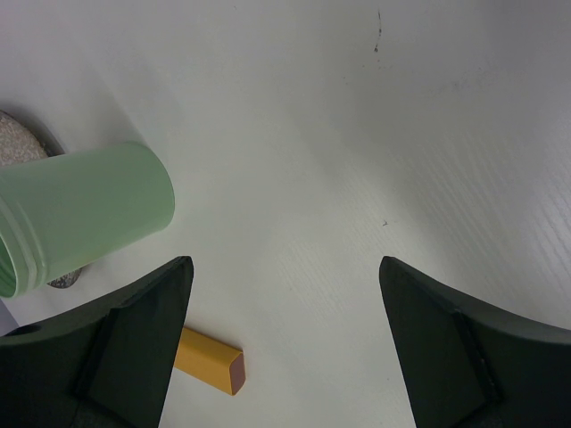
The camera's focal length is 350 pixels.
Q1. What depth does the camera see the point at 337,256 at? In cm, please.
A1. 29.6 centimeters

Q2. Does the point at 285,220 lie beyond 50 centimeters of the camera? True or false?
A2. false

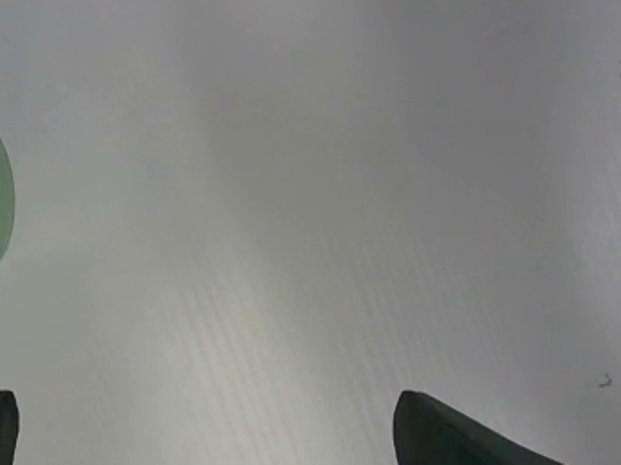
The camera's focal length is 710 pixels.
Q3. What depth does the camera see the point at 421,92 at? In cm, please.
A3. 26.1 centimeters

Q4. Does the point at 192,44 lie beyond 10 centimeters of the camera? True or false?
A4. true

